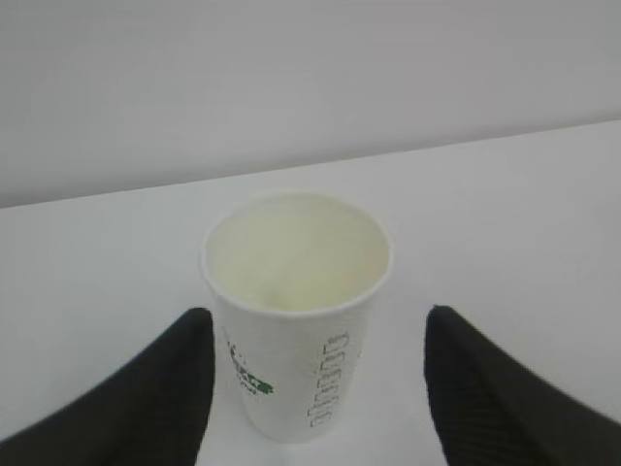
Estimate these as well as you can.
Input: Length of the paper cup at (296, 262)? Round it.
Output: 0.11 metres
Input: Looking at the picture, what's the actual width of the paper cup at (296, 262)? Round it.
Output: 0.07 metres
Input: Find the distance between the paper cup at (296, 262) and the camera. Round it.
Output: 0.26 metres
